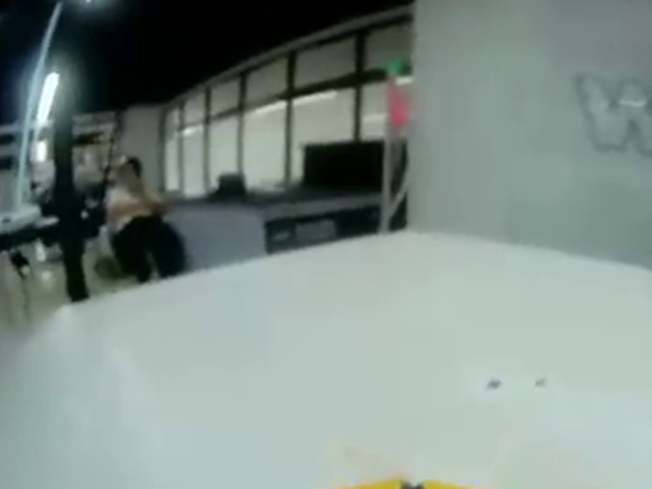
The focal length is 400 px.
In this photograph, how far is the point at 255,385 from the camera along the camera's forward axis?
26.8 cm

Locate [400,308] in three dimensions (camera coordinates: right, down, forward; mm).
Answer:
(80, 69, 419)

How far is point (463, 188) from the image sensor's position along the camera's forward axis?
8.030ft

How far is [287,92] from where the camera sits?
164.38 inches

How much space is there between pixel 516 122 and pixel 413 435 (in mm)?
2440

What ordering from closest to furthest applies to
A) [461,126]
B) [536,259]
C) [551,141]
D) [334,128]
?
[536,259]
[551,141]
[461,126]
[334,128]

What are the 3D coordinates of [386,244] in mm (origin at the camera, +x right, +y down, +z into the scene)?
(121, 0, 785)

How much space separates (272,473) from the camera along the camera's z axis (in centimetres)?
17.5

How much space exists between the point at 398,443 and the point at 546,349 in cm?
18.5

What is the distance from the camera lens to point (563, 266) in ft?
1.988

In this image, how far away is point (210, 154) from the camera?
5174 millimetres

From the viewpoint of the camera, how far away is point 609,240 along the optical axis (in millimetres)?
1329

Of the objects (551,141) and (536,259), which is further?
(551,141)

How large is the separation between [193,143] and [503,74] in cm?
440.6

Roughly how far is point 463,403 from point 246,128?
4.828 meters

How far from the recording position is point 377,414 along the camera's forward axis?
22.5 centimetres

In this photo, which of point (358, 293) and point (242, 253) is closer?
point (358, 293)

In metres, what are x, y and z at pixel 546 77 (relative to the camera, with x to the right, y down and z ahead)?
(1.283, -1.088, 2.023)

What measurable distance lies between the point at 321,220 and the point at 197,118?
3796 millimetres

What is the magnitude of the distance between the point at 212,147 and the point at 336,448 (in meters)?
5.395

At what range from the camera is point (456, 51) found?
2337 millimetres

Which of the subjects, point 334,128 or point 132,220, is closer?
point 132,220

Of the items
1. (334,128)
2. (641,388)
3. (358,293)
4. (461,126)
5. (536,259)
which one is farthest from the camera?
(334,128)
